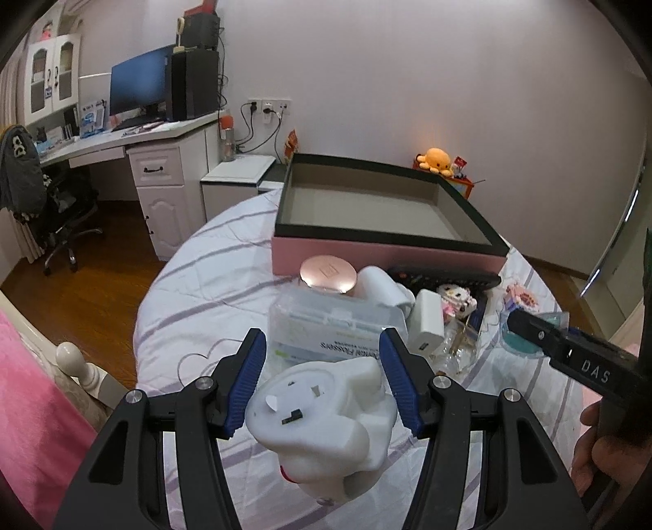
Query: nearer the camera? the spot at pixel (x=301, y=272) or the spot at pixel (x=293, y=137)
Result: spot at pixel (x=301, y=272)
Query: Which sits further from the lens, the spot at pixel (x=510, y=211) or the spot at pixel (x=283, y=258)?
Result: spot at pixel (x=510, y=211)
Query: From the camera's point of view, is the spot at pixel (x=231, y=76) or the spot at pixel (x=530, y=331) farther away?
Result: spot at pixel (x=231, y=76)
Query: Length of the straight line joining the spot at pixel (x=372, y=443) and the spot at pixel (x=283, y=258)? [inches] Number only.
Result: 7.6
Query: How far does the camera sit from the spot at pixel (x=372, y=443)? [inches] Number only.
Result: 2.7
